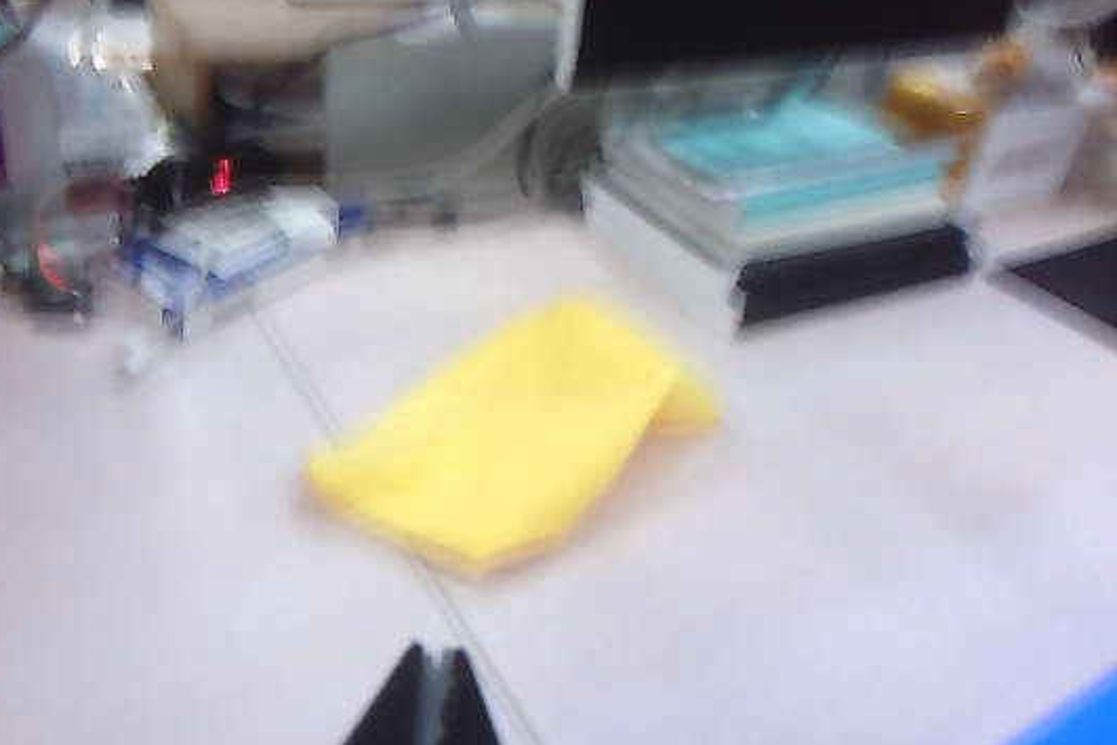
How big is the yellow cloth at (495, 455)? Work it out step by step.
Real size ≈ 19.2 cm
Edges: (383, 532), (654, 347)
Size in pixels = √((654 − 383)² + (532 − 347)²) = 328 px
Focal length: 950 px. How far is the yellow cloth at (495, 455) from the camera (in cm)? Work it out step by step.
Depth = focal length × real size ÷ size in pixels = 950 × 19.2 ÷ 328 = 55.6 cm
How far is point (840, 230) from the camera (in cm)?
80.5
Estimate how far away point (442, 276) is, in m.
0.758
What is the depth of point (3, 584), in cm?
45.2
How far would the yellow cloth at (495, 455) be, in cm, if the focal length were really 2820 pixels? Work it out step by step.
Depth = focal length × real size ÷ size in pixels = 2820 × 19.2 ÷ 328 = 165.1 cm
